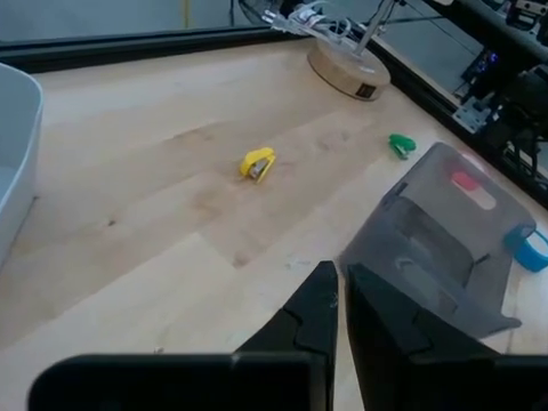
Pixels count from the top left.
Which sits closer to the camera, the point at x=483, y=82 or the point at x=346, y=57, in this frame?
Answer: The point at x=346, y=57
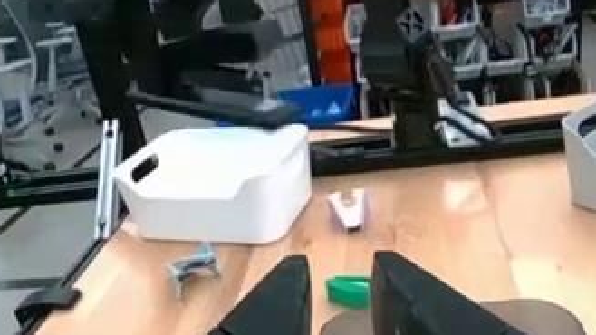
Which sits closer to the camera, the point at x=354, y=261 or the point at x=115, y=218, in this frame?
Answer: The point at x=354, y=261
